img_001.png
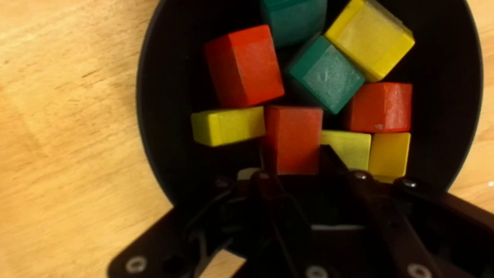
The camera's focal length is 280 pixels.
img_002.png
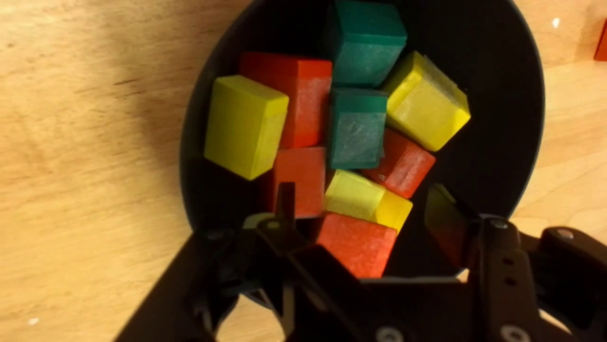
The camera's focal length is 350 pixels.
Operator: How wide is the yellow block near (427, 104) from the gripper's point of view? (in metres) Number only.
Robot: 0.045
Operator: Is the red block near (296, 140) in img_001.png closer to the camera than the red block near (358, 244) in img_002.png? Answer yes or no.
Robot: Yes.
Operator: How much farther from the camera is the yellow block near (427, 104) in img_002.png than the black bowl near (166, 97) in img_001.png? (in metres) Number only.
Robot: 0.026
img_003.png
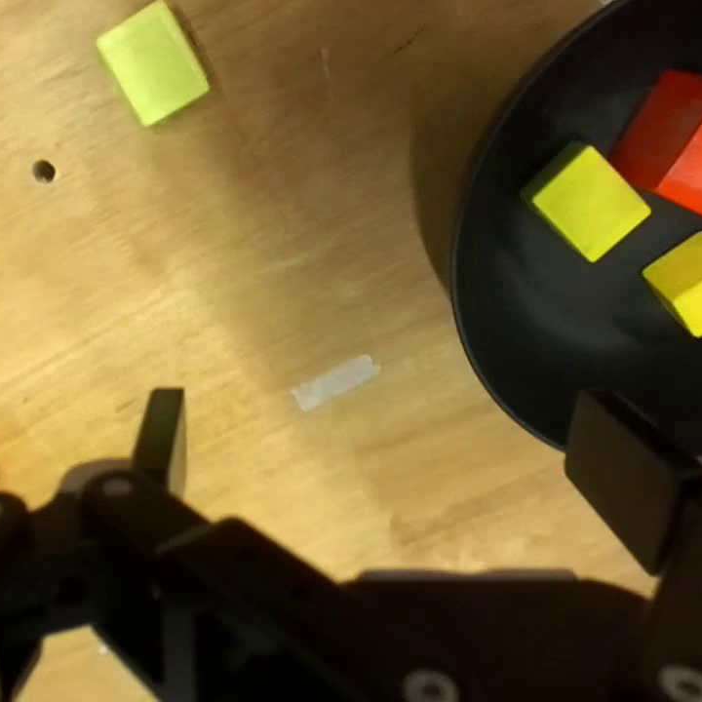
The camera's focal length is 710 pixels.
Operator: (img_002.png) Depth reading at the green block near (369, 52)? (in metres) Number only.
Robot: 0.165
